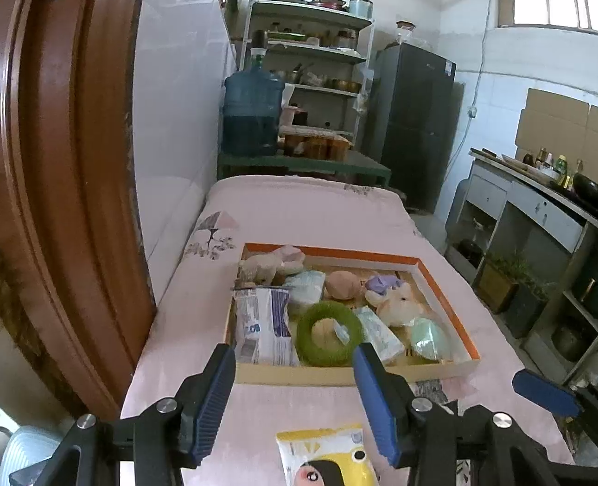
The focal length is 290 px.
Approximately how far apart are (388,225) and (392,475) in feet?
1.858

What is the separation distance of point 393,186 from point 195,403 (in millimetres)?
2515

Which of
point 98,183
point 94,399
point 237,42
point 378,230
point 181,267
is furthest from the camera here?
point 237,42

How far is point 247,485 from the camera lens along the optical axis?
6.37 inches

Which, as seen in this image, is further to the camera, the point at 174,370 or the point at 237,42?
the point at 237,42

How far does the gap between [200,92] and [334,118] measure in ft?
6.664

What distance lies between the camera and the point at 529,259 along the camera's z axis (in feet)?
4.168

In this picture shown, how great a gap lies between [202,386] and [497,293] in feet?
5.288

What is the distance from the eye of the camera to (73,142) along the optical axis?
0.148 meters

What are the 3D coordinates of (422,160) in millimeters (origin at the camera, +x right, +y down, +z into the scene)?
(1092, -761, 2306)

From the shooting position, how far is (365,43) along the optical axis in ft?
6.495

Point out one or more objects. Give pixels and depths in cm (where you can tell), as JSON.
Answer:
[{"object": "shallow orange-rimmed tray", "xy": [435, 288], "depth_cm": 40.2}, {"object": "yellow cartoon tissue pack", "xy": [334, 484], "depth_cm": 15.2}, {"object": "counter", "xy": [578, 211]}, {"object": "pale green pouch", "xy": [431, 336], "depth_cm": 29.0}, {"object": "dark fridge", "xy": [416, 123], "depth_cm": 212.0}, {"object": "blue water jug", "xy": [252, 109]}]

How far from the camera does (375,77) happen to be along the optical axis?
219.2 cm

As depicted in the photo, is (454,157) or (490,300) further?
(454,157)

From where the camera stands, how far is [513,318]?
1.126 m

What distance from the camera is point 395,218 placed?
0.716 meters

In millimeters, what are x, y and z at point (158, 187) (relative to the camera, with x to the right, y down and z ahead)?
(-186, -78, 343)

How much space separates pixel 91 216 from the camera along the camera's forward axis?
18.3cm
